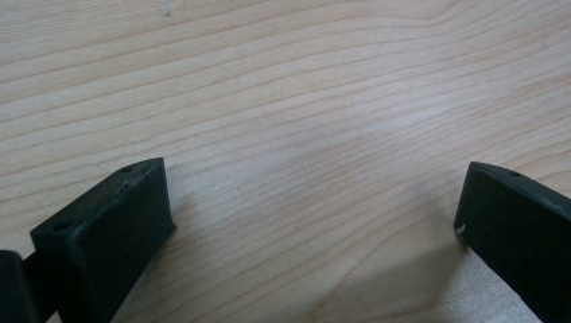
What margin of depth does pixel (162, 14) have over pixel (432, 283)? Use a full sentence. How much farther pixel (162, 14) is than pixel (432, 283) from the camera: 1.8 inches.
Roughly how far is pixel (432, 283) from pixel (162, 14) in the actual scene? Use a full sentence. The direct distance between pixel (432, 283) and pixel (162, 14) works out to 6.1 inches.
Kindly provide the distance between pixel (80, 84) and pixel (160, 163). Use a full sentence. Taking depth into account, pixel (80, 84) and pixel (160, 163) are 2.8 inches apart.
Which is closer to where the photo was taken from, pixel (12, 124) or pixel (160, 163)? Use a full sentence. Comparing how far pixel (12, 124) and pixel (160, 163) are from the camera, the nearer is pixel (160, 163).
